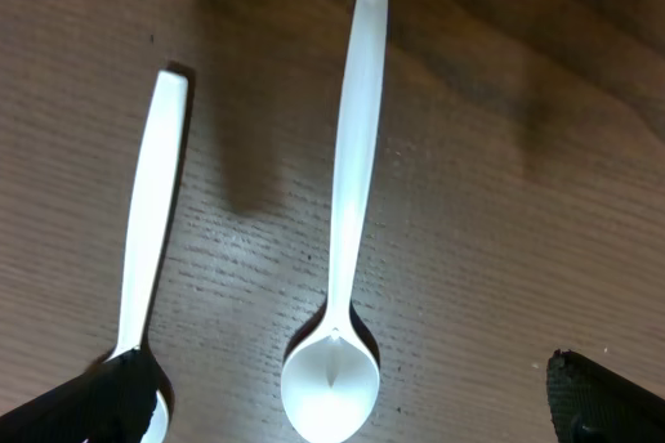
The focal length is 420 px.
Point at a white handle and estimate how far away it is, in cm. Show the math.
Pixel: (367, 34)
Edge pixels: (336, 155), (373, 159)
Size in the image = √((373 − 336)² + (159 − 155)²) = 37 px
Real size ≈ 1.1 cm
Depth = focal length × real size ÷ size in the image = 420 × 1.1 ÷ 37 = 12.5 cm
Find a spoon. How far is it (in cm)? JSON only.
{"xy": [331, 377], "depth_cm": 15.2}
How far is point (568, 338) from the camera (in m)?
0.157
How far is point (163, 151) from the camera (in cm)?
12.4
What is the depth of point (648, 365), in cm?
16.3
